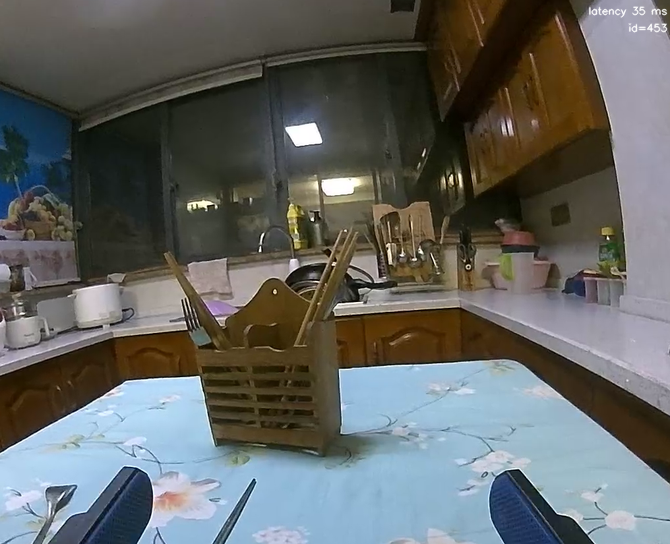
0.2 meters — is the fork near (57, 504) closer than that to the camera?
no
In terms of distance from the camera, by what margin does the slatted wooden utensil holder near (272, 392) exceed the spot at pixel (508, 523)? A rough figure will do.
approximately 0.3 meters
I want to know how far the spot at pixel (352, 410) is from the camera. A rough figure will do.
approximately 0.5 meters
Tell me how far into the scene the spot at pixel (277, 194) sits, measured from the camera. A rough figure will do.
approximately 2.1 meters
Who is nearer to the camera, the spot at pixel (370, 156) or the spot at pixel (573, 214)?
the spot at pixel (573, 214)
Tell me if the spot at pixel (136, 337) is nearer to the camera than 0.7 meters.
no
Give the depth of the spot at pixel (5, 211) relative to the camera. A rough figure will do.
approximately 1.5 meters
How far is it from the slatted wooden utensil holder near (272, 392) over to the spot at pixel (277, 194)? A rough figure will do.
approximately 1.9 meters
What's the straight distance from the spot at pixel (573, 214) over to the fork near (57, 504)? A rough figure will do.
approximately 1.7 meters
